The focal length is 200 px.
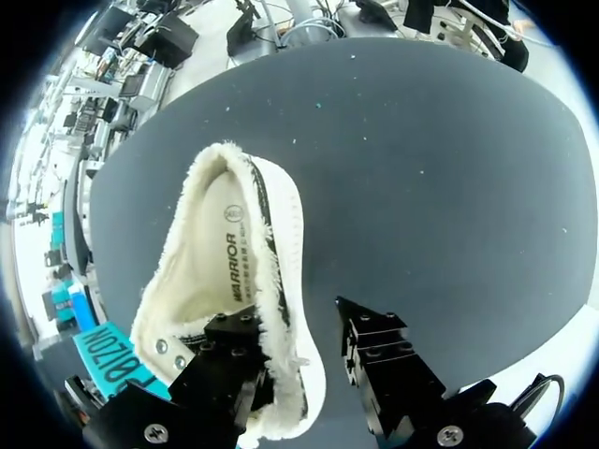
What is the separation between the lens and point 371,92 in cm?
12.1

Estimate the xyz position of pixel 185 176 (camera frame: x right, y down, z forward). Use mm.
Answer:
(-120, -54, 169)

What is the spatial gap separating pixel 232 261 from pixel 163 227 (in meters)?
0.136

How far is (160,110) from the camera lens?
0.607ft

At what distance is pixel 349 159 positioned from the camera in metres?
0.130

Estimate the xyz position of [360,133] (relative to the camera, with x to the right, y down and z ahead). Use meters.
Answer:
(0.040, -0.069, 0.126)

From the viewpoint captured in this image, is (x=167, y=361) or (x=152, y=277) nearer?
(x=167, y=361)

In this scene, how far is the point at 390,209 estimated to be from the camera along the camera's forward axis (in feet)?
0.411

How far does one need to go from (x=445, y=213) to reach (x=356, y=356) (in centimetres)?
11.1

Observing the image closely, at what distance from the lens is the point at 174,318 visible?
8.6cm

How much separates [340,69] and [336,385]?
28.6 centimetres

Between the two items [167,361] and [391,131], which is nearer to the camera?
[167,361]

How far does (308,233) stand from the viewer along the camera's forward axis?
140 mm

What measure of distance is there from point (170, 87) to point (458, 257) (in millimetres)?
2119

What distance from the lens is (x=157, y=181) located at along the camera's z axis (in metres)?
0.184

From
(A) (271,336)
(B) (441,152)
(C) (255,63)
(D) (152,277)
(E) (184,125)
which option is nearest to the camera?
(A) (271,336)

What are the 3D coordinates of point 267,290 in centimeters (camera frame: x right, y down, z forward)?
(-1.5, 2.5, 7.7)

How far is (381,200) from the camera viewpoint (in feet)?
0.415

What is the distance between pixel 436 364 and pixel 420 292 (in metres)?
0.085

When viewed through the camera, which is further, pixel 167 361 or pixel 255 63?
pixel 255 63

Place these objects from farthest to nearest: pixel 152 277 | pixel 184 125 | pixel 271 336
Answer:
pixel 152 277 → pixel 184 125 → pixel 271 336

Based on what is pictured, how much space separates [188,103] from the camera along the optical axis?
0.552ft

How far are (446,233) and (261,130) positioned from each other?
0.536 feet
